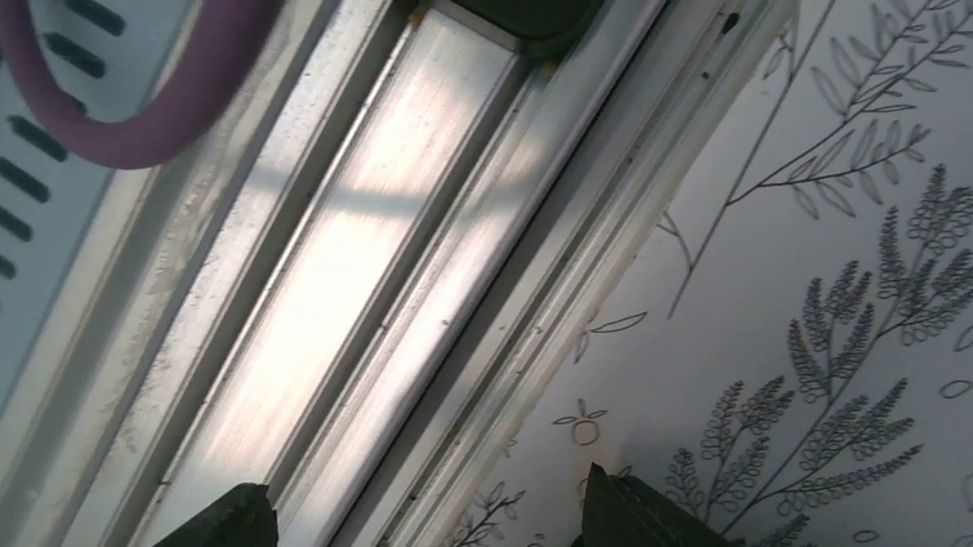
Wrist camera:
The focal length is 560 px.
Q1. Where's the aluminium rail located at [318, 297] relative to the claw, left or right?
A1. left

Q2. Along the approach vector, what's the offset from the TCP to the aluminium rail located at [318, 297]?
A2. 4.6cm

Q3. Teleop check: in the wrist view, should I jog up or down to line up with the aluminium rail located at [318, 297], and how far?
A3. 2.0cm up

